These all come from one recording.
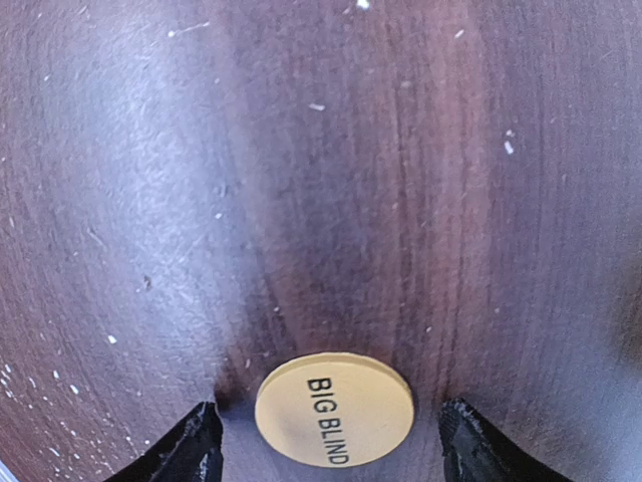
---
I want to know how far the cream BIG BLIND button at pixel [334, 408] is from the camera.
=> 90 mm
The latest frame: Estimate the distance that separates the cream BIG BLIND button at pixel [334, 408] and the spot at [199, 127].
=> 83 mm
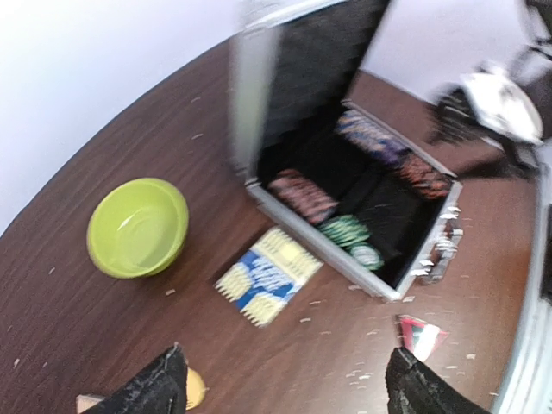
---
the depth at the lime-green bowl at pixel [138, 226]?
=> 320 mm
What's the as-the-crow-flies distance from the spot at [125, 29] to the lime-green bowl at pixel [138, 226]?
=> 313 mm
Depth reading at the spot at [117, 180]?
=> 363 mm
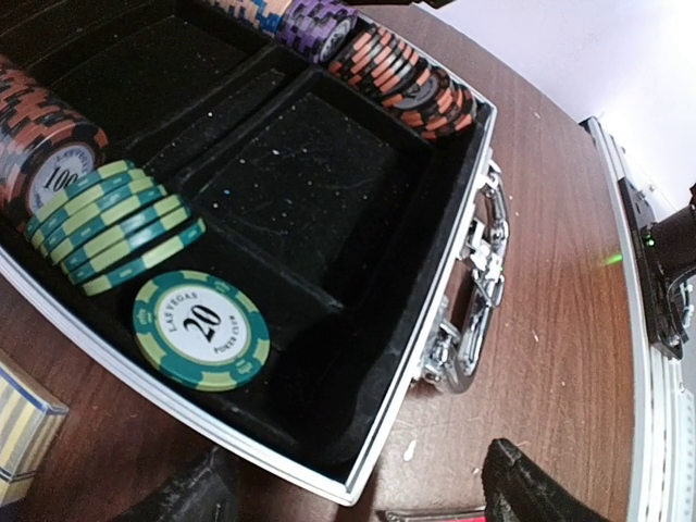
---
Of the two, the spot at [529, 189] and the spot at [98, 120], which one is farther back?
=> the spot at [529, 189]
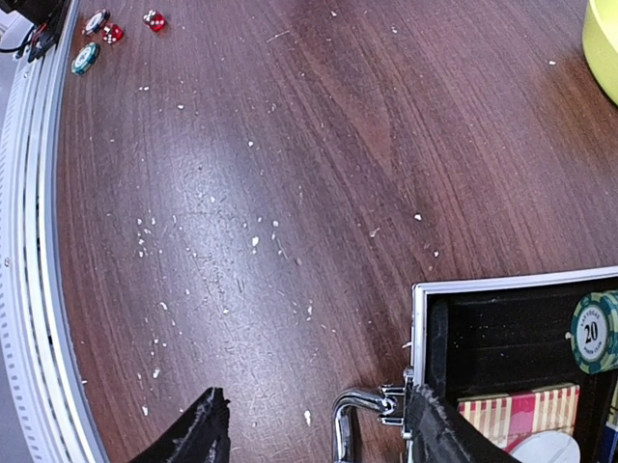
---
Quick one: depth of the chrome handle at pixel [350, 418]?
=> 151 mm
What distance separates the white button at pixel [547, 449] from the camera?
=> 104 mm
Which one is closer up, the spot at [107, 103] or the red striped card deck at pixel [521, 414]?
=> the red striped card deck at pixel [521, 414]
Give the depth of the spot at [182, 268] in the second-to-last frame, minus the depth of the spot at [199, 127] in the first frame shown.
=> 32 mm
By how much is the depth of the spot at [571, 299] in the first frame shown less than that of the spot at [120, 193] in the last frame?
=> 135 mm
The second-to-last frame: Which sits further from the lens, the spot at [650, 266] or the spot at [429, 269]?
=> the spot at [650, 266]
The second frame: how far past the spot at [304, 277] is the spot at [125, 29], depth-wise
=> 46 mm
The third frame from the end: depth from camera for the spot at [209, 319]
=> 290 mm
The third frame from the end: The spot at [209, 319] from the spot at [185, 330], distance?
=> 29 mm
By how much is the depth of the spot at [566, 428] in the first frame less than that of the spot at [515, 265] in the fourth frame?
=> 53 mm
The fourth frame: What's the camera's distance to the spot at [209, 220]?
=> 194 mm
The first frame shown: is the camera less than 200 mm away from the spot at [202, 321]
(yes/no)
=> yes
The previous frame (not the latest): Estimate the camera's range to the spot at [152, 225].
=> 82 mm
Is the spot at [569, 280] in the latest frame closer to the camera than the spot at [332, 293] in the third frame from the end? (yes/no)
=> yes
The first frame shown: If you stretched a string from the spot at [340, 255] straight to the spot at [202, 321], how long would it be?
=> 42 mm
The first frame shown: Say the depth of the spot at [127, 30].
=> 65 mm
